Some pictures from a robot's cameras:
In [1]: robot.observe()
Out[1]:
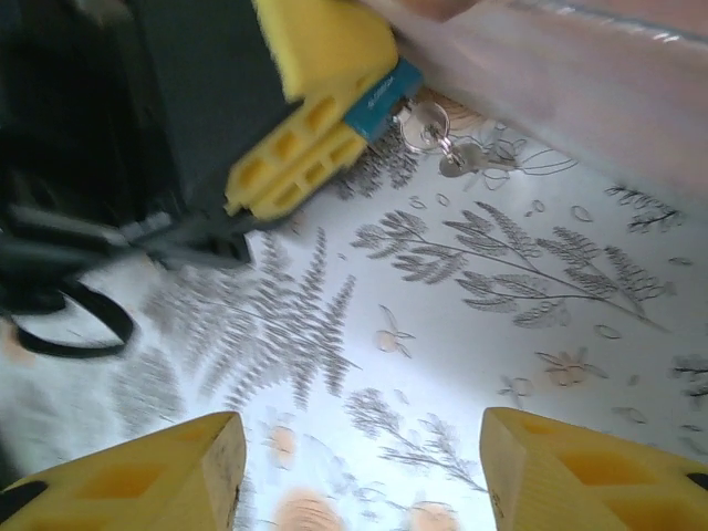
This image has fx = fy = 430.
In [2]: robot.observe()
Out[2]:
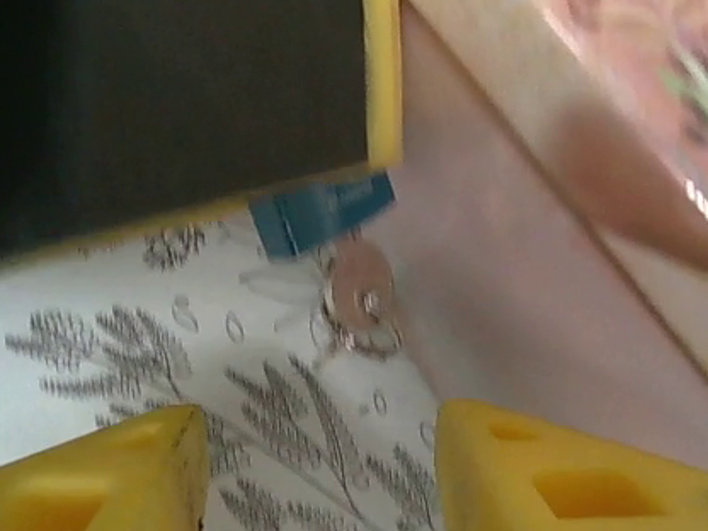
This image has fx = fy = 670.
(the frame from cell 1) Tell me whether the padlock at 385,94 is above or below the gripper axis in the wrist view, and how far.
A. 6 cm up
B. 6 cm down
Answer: A. 6 cm up
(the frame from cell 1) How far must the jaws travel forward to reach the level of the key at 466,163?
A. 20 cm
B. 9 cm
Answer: B. 9 cm
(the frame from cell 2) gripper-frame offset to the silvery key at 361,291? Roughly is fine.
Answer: 1 cm right / 1 cm up / 2 cm forward
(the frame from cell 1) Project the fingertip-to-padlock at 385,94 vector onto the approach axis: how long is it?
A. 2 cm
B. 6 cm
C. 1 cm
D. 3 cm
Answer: B. 6 cm
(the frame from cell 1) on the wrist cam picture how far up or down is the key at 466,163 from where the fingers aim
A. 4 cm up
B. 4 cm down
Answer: A. 4 cm up
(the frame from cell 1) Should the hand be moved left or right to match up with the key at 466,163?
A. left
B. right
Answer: B. right
